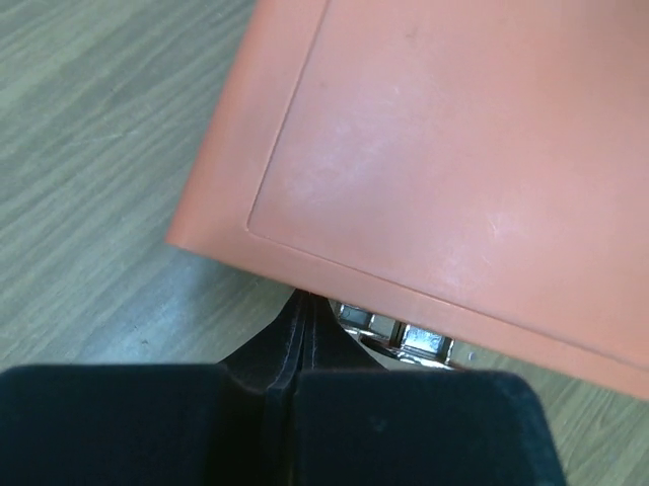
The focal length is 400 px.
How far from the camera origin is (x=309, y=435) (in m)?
0.030

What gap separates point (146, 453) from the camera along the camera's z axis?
0.096 feet

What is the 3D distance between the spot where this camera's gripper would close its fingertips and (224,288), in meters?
0.092

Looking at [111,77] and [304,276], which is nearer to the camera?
[304,276]

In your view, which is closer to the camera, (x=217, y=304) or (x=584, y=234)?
(x=584, y=234)

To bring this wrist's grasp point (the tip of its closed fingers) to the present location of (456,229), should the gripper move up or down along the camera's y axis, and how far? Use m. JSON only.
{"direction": "up", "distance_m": 0.024}

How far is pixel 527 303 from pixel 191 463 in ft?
0.330

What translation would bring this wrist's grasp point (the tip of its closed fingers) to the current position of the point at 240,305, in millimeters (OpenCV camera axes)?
(-43, 14, 78)

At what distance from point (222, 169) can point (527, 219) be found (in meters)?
0.082

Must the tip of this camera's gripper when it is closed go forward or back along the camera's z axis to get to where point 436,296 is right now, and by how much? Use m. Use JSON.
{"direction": "back", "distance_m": 0.045}

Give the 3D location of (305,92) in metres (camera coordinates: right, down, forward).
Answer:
(-0.005, -0.039, 0.099)

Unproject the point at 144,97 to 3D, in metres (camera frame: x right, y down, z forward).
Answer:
(-0.101, -0.083, 0.218)

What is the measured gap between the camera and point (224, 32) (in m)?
0.229

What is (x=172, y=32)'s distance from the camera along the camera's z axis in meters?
0.222

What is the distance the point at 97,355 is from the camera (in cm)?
20.9

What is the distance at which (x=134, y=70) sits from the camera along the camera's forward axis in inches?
8.54

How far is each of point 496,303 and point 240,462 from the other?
82mm

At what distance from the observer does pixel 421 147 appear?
0.104m

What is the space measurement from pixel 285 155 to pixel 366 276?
3.7cm

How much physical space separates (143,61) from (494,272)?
0.215 metres

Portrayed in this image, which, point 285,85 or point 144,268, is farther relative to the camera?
point 144,268

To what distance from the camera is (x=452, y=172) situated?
105 millimetres

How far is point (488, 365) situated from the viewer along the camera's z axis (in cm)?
26.6

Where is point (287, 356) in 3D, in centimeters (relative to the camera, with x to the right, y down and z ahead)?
(-0.8, 2.3, 8.4)

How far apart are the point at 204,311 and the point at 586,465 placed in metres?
0.289
